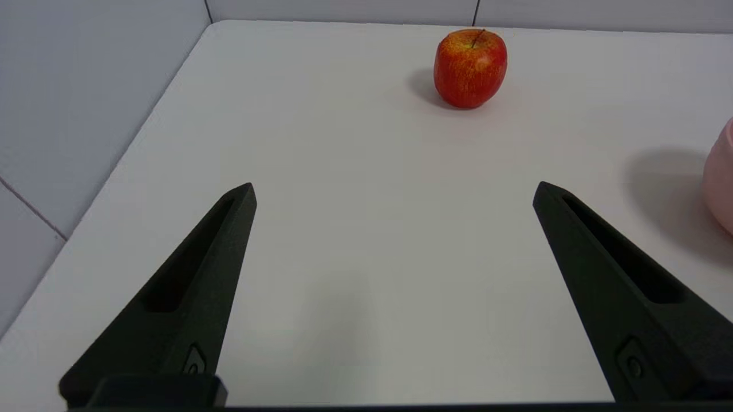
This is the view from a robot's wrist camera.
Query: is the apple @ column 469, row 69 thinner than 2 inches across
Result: No
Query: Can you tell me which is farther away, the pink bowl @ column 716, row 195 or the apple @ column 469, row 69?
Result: The apple sits farther back.
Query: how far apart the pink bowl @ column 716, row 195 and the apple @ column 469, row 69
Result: They're about 9.4 inches apart.
